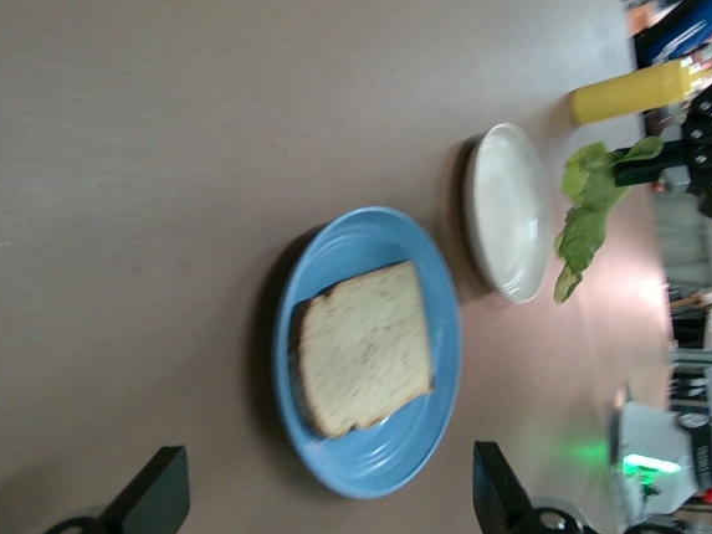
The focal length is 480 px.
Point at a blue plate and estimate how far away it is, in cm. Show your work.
Location: (364, 465)
Edge pixels: (367, 208), (367, 498)
Span in the image = 498 - 208 = 290 px
Real span ≈ 19.8 cm
Depth = focal length · real span / span in the image = 480 · 19.8 / 290 = 32.8 cm
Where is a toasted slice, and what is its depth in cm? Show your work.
Location: (364, 363)
Edge pixels: (341, 283), (385, 417)
Span in the image = √((385 - 341)² + (417 - 283)²) = 141 px
Real span ≈ 10.4 cm
Depth = focal length · real span / span in the image = 480 · 10.4 / 141 = 35.4 cm
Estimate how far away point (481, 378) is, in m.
0.51
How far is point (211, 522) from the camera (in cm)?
25.9
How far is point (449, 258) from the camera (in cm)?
47.2
